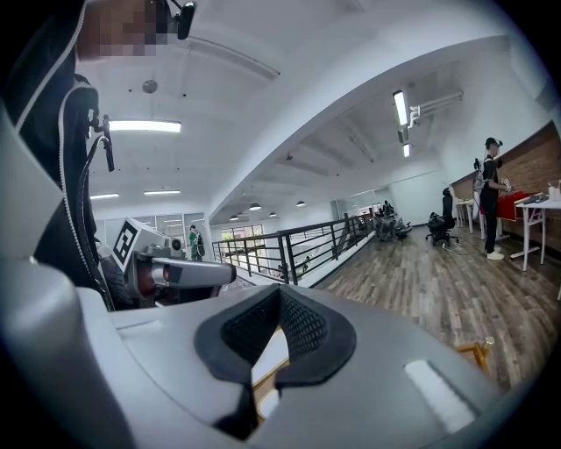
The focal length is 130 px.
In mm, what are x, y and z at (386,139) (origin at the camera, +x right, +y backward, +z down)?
(3619, -3414, -2729)

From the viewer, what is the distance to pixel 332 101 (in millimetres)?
998

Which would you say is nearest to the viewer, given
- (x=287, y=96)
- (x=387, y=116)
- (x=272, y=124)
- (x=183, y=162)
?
(x=287, y=96)

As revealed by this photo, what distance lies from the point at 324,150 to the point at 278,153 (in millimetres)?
3209

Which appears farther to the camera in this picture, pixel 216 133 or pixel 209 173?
pixel 209 173

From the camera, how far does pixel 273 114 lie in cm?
178.2

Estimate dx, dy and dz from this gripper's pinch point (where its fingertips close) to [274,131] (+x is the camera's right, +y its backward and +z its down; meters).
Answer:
(-0.080, -1.634, -1.355)

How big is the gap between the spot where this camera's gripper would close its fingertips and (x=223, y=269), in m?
0.07

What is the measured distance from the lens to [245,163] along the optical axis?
8.117 feet

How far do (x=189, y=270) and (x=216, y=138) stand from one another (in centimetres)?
376.2

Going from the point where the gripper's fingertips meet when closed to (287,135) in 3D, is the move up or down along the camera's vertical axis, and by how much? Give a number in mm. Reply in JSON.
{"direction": "up", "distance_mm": 1116}

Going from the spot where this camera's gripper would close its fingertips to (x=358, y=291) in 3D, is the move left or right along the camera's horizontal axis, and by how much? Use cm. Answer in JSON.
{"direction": "right", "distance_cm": 107.0}

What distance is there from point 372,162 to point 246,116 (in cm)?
554.1

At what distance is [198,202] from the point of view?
4985 mm

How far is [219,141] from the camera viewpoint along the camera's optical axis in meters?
3.00

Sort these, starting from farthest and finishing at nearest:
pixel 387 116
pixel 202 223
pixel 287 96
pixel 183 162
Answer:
pixel 202 223 > pixel 183 162 > pixel 387 116 > pixel 287 96

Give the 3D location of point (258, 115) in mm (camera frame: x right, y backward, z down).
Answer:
(-431, -2127, -1987)

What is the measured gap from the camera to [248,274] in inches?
114.93

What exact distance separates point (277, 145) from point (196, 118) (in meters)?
2.11

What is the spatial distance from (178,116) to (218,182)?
2478 mm

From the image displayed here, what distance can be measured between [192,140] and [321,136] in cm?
354.3

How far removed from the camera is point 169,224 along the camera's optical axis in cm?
427.6

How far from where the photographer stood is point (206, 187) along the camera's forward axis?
16.990 ft

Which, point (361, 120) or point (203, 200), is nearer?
point (361, 120)

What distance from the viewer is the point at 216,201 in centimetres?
438.1

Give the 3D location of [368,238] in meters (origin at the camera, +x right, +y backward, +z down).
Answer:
(3.221, -4.303, 0.724)

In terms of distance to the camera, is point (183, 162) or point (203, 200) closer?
point (183, 162)
